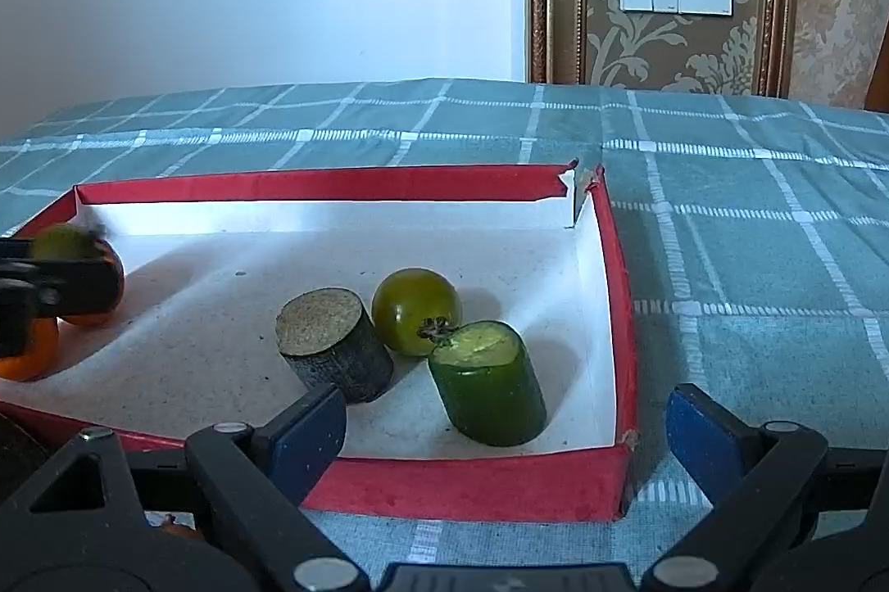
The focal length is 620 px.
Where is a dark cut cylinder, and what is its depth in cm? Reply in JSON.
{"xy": [328, 339], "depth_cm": 19.6}
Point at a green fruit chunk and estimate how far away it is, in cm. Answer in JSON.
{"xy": [483, 372], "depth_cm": 18.2}
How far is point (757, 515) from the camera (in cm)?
6.6
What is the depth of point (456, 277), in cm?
28.2
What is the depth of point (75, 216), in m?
0.312
